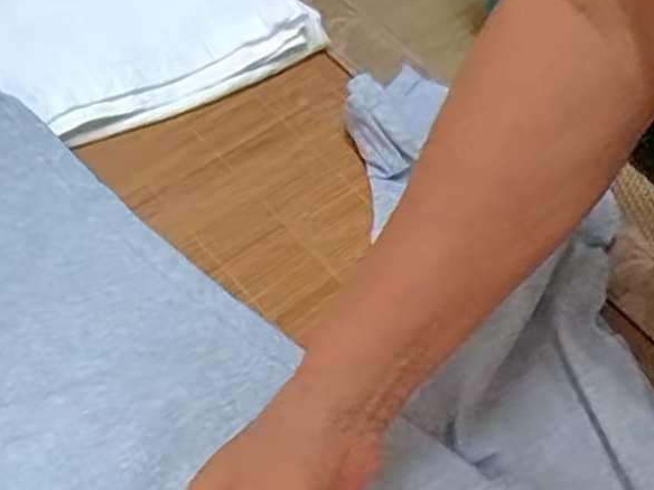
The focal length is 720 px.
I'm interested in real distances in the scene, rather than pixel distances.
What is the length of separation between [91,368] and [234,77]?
0.875 ft

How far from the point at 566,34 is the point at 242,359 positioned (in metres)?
0.287

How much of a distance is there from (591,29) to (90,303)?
1.202 ft

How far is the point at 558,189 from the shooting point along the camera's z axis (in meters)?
0.313

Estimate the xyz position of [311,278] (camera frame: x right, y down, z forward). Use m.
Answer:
(-0.010, 0.024, 0.515)

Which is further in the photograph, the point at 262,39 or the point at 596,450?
the point at 262,39

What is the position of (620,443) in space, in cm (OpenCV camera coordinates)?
(18.3, 12.4, 42.8)

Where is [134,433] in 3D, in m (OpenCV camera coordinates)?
(-0.116, 0.116, 0.441)

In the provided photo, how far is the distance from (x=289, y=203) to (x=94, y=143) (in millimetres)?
155

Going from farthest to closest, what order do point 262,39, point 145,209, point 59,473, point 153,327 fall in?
point 262,39 → point 145,209 → point 153,327 → point 59,473

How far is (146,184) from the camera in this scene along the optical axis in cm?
56.0

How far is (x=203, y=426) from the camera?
445 millimetres

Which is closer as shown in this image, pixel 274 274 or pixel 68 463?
pixel 68 463

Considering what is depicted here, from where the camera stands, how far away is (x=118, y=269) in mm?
518

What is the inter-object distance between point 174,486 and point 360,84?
0.313 metres

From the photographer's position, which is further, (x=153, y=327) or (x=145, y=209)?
(x=145, y=209)

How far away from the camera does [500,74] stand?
304mm

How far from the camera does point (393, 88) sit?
61.0 cm

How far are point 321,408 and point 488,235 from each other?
0.107 m

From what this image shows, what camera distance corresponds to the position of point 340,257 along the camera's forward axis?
528 mm

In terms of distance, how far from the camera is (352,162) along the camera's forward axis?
1.911 ft

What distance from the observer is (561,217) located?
31.8cm

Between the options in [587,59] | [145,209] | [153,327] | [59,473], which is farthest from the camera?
[145,209]
